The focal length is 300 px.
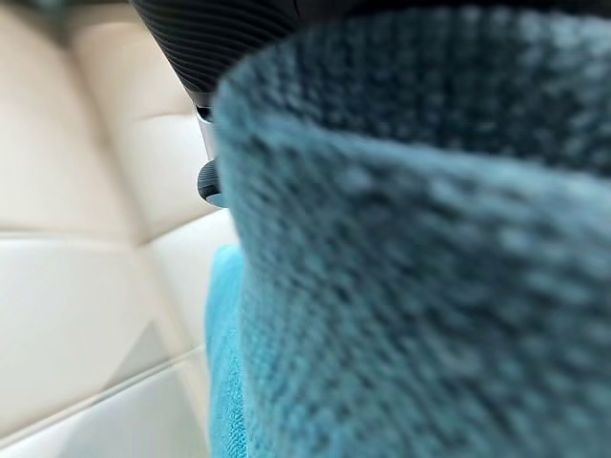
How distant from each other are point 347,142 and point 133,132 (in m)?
0.56

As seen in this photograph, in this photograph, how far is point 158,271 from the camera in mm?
451

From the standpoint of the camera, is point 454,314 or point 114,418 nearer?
point 454,314

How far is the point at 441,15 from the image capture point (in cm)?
4.6

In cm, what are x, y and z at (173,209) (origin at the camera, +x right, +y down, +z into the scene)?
(-22.1, -5.8, 47.4)

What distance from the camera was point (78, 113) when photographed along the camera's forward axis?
491 mm

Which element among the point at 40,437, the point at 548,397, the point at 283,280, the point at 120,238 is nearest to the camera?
the point at 548,397

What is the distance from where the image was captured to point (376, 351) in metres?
0.05

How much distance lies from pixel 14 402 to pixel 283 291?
0.33 meters

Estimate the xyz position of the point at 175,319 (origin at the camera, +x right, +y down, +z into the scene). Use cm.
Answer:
(-20.2, 10.8, 43.9)

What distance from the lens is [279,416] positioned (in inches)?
2.45

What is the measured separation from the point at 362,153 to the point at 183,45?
4.8cm

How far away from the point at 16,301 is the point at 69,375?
0.285ft

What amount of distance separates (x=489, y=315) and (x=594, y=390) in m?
0.02

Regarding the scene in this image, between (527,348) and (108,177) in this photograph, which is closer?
(527,348)

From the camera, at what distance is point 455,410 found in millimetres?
45

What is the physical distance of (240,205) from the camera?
0.07 meters

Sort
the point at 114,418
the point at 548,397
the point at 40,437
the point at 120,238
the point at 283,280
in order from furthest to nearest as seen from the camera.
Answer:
the point at 120,238
the point at 114,418
the point at 40,437
the point at 283,280
the point at 548,397

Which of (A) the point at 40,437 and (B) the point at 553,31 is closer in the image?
(B) the point at 553,31

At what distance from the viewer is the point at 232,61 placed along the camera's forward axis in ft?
0.22

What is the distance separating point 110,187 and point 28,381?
1.005 feet

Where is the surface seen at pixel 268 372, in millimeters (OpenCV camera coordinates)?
(-10, 28, 67)

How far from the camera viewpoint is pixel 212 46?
0.212 feet
